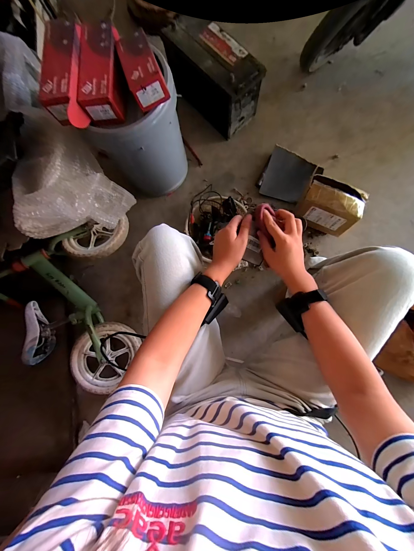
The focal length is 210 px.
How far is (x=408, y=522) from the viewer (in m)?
0.164

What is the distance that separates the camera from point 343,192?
2.255ft

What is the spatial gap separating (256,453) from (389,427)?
0.637ft

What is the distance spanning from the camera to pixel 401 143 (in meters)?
0.906

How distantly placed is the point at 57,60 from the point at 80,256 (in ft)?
1.718

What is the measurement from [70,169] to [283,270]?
0.677m

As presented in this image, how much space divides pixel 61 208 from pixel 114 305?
1.438ft

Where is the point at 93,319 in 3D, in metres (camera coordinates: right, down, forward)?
(-0.424, 0.165, 0.795)

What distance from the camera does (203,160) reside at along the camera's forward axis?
0.934 metres

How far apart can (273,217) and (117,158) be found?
2.031ft

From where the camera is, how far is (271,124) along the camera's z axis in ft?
3.023

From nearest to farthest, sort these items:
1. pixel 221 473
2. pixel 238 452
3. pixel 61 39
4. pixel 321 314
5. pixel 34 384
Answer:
pixel 221 473 → pixel 238 452 → pixel 321 314 → pixel 61 39 → pixel 34 384

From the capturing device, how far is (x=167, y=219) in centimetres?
89.0

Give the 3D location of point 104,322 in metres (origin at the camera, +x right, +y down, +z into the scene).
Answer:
(-0.398, 0.184, 0.828)

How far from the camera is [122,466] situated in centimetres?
19.0

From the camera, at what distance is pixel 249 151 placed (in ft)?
3.061

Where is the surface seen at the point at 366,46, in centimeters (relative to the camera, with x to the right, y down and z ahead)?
(72.1, -103.6, 96.3)

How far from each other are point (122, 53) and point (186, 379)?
795 millimetres

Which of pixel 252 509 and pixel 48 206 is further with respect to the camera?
pixel 48 206

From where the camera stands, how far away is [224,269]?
40.8cm

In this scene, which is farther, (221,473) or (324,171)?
(324,171)

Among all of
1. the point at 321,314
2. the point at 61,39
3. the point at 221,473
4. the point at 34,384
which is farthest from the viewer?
the point at 34,384

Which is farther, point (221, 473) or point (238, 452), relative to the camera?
point (238, 452)
